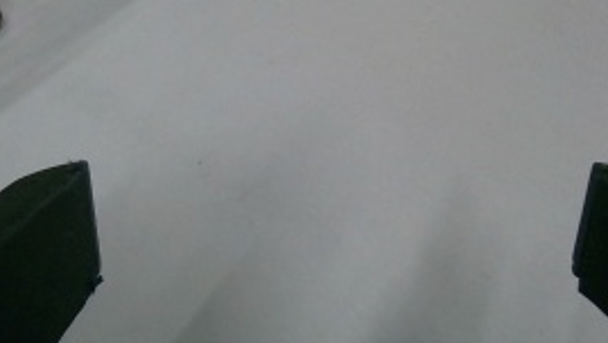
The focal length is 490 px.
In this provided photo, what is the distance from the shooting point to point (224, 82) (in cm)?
17.3

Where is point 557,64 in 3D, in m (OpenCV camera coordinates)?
(0.101, -0.043, 0.196)

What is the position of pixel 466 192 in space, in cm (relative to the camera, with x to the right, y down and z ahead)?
(5.1, 0.7, 15.7)

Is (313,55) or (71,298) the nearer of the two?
(71,298)

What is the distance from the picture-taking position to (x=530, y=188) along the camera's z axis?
16.0 centimetres

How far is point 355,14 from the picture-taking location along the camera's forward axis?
20.2 cm

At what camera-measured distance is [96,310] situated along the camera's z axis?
12.5cm

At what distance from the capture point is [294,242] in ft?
0.46

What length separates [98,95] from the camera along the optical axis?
0.538 feet

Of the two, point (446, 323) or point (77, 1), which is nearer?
point (446, 323)

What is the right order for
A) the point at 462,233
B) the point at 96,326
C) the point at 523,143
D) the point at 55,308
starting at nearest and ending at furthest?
the point at 55,308 < the point at 96,326 < the point at 462,233 < the point at 523,143

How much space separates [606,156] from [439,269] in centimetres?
8.0

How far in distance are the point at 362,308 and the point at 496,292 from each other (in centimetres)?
3.8

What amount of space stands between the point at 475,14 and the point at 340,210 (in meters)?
0.12

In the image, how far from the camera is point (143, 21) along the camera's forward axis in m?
0.19

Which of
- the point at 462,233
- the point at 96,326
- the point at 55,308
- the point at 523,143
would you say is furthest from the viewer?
the point at 523,143

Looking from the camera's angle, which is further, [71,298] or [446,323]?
[446,323]

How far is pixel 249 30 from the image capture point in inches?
7.48

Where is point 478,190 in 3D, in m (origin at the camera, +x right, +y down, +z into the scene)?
(0.055, 0.006, 0.158)

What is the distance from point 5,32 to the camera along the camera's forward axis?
0.18 m

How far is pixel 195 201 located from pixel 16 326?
0.267 ft

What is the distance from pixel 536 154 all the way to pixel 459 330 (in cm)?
7.1

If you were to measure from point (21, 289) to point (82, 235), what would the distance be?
15 millimetres
